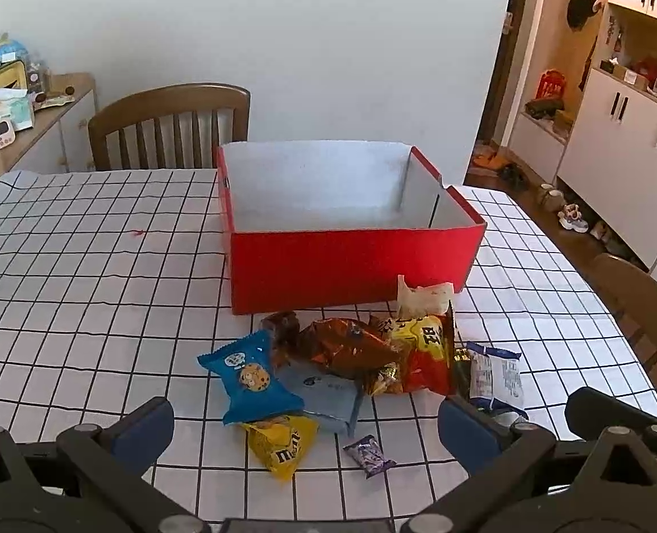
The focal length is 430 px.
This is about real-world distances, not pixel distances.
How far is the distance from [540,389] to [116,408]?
0.43 meters

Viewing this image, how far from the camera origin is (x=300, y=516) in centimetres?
28.3

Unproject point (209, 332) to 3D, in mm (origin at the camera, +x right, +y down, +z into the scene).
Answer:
(-121, 67, 420)

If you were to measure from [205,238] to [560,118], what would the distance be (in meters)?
2.76

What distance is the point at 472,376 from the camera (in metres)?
0.39

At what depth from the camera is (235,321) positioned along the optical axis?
0.44m

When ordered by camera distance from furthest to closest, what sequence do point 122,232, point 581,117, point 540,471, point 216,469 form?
point 581,117 > point 122,232 > point 216,469 > point 540,471

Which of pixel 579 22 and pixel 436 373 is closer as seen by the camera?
pixel 436 373

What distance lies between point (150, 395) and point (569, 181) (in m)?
2.73

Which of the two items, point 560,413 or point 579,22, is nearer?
point 560,413

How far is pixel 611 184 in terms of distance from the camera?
79.29 inches

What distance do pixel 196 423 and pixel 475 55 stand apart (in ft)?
4.46

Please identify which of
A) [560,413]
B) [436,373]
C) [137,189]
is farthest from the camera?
[137,189]

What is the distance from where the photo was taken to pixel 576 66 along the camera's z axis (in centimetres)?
248.7

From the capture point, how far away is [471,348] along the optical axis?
1.355ft

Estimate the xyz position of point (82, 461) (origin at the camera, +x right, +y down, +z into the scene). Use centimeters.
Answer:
(-4.9, 3.8, 6.8)

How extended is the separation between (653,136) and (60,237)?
8.071 ft

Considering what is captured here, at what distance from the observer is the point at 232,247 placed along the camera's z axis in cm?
38.2

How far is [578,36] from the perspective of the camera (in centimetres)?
239.8

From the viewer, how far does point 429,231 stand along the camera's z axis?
424 millimetres

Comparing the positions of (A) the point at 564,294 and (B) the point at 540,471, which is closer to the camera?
(B) the point at 540,471

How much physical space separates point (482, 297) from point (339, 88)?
3.146 feet

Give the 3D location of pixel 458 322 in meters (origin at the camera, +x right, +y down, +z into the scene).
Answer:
(0.151, 0.063, 0.476)
